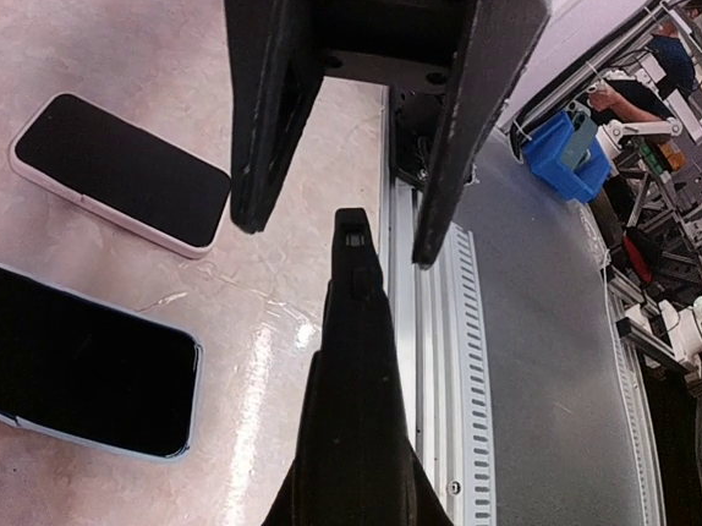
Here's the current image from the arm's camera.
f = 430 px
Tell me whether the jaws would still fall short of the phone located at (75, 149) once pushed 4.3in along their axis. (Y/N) Y
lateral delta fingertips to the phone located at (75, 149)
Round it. left: 7in
